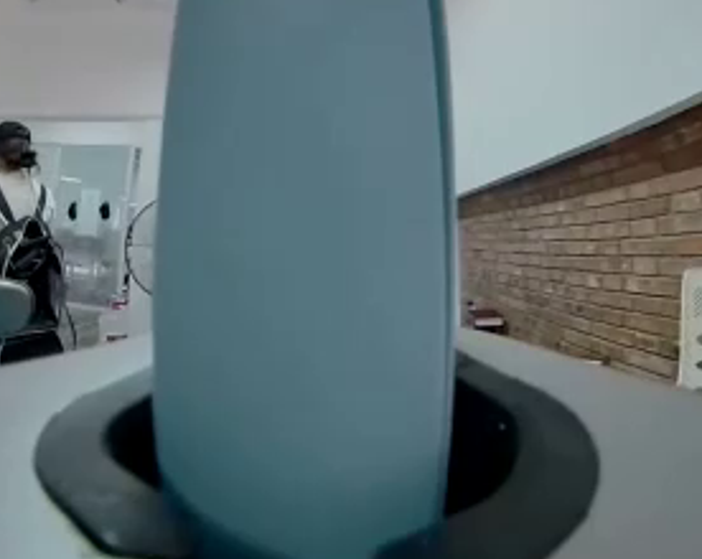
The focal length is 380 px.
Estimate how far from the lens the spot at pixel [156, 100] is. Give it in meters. 2.879 m
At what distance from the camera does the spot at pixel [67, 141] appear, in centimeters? 391.6 cm
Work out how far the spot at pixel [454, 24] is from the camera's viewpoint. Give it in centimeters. 200.8 cm
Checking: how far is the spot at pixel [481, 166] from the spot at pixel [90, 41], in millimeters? 3644 mm
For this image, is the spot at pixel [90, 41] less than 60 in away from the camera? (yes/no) No
